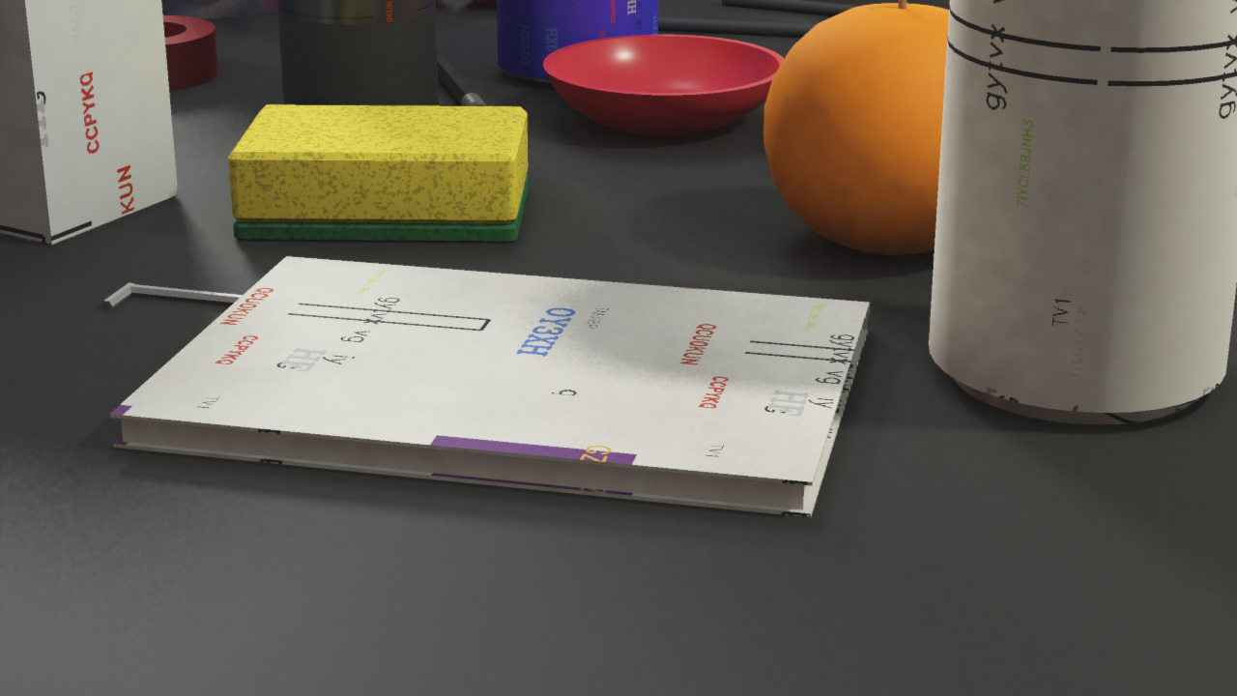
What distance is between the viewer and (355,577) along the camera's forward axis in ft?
1.464

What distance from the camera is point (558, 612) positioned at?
0.432 m

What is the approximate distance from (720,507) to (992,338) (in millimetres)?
91

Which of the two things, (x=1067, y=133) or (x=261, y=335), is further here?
(x=261, y=335)

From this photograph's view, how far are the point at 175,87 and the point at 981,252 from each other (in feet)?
1.368

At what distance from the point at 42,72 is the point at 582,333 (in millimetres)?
201

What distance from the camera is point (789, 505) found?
474 mm

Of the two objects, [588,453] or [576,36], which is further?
[576,36]

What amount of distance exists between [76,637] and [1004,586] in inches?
7.73

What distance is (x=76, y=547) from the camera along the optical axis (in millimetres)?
459

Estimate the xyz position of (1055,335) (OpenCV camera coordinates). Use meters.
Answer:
(0.108, -0.003, 0.508)

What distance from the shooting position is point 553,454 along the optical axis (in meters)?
0.483

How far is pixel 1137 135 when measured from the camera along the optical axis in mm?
486

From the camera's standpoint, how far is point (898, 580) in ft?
1.460

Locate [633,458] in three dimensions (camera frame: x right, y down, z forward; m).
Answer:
(0.004, 0.026, 0.481)

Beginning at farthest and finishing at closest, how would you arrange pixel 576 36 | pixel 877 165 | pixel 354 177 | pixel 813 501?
1. pixel 576 36
2. pixel 354 177
3. pixel 877 165
4. pixel 813 501

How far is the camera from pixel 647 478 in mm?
480
